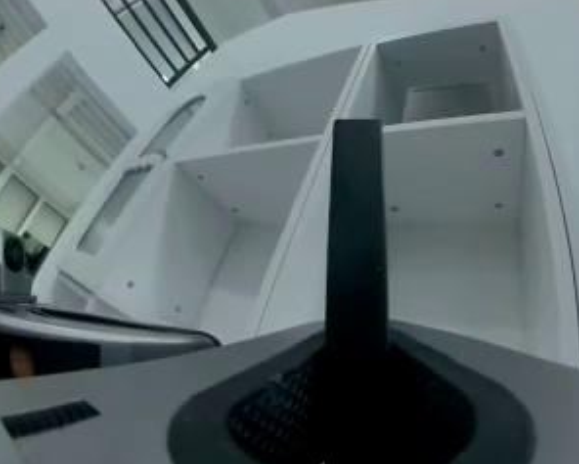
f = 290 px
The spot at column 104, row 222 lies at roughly 30.1in from the camera.
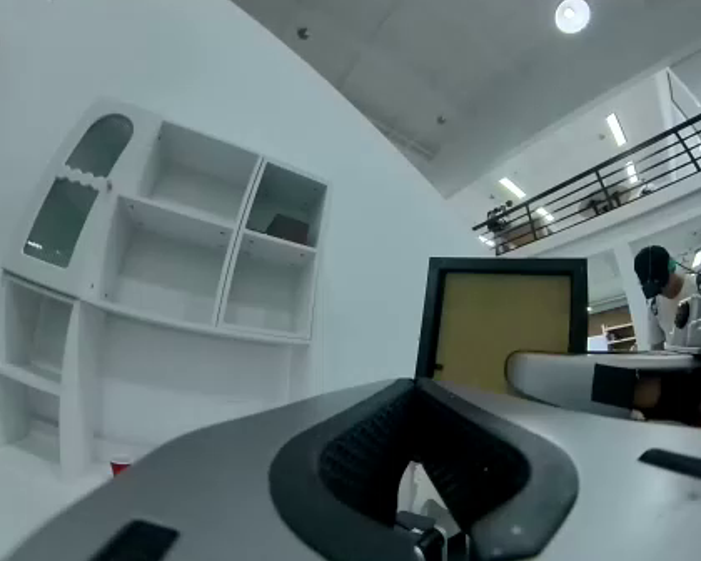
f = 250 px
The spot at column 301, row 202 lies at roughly 49.4in from the camera.
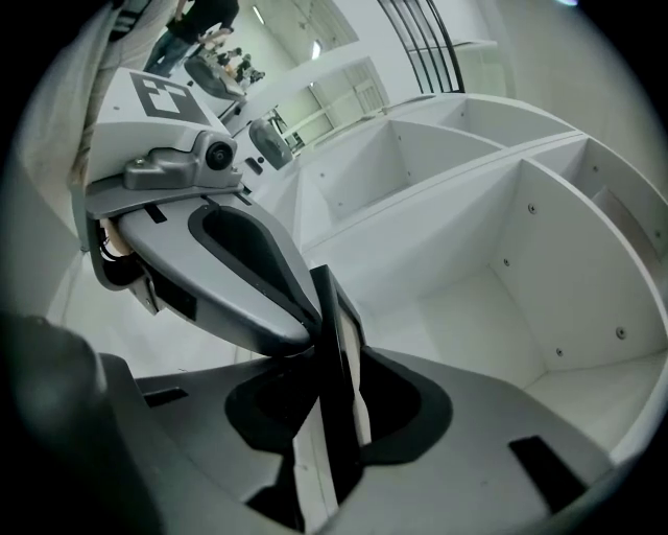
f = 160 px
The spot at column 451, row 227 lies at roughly 7.4in from the camera.
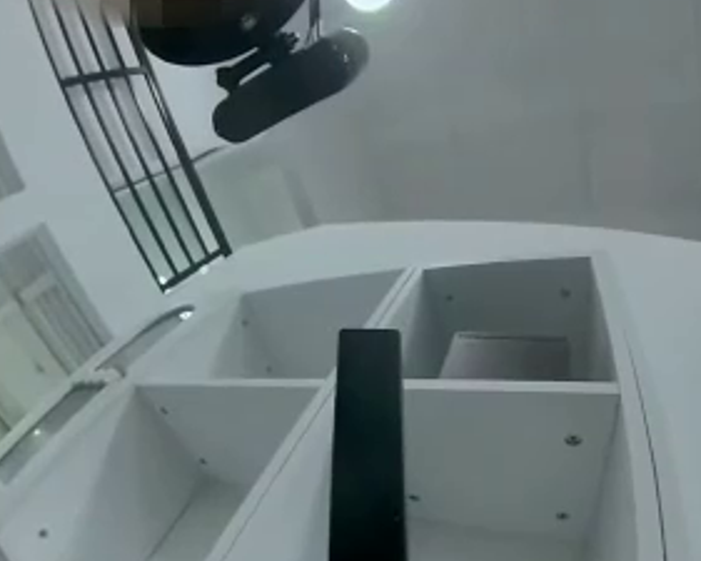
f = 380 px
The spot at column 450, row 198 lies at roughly 124.8in from the camera.
